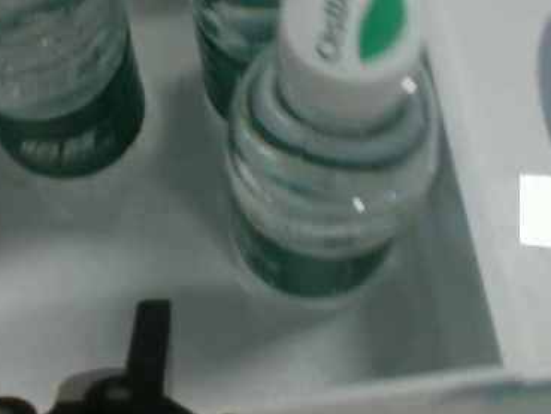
Determine whether the point at <515, 59> or the point at <108, 23> is closer to the camera.
Answer: the point at <108, 23>
Along the viewing direction, how far away is the point at <533, 275>?
Answer: approximately 302 millimeters
Estimate the camera's range to the point at <96, 313>.
Answer: approximately 368 millimeters
Answer this for the image: the point at <481, 335> closer to the camera than the point at <156, 5>? Answer yes or no.
Answer: yes
I'd like the distance from the camera to the point at <221, 127>.
Answer: approximately 390 millimeters
Give the 3D distance separating the point at <221, 127> and the point at <108, 23>.
Answer: approximately 114 millimeters
What distance is there between the point at <156, 5> and the point at <481, 335>?
Answer: approximately 207 millimeters
